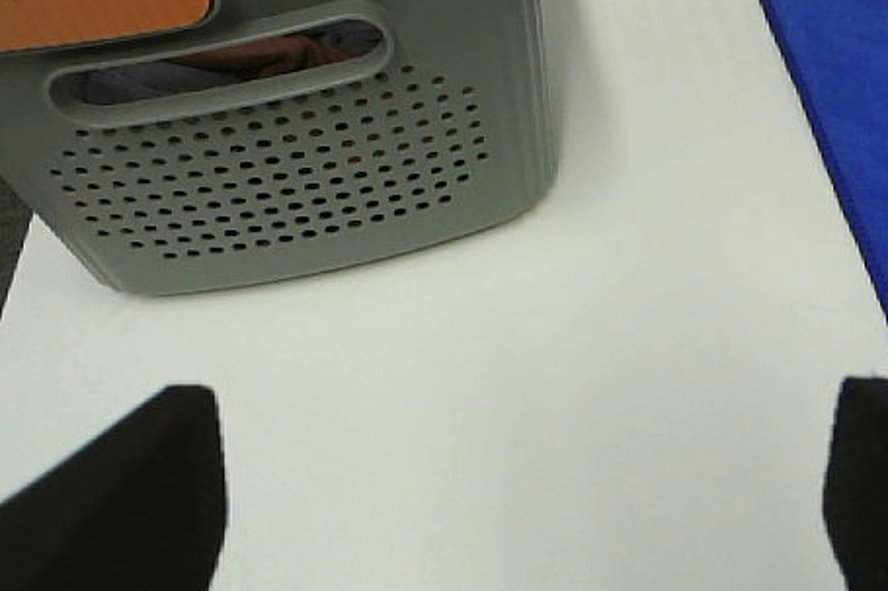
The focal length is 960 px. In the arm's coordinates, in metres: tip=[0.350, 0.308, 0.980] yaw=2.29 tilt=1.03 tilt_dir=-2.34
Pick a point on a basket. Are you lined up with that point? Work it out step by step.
Basket: at (293, 145)
Going straight down, the gripper lands: below the image
Error right in the image ≈ -0.108 m
Error up in the image ≈ 0.201 m
Image right, in the arm's axes = (cos(yaw), sin(yaw)) = (cos(2.29), sin(2.29)) = (-0.659, 0.752)
Image up, in the arm's axes = (-sin(yaw), cos(yaw)) = (-0.752, -0.659)
Move = error right × image right + error up × image up = -0.108 × (-0.659, 0.752) + 0.201 × (-0.752, -0.659) = (-0.080, -0.214) m
Target = tip + move = (0.350, 0.308) + (-0.080, -0.214) = (0.270, 0.094) m
Distance to move = √((-0.080)² + (-0.214)²) = 0.228 m
Lined up (within 0.02 m)? 0.228 ≥ 0.02, so no
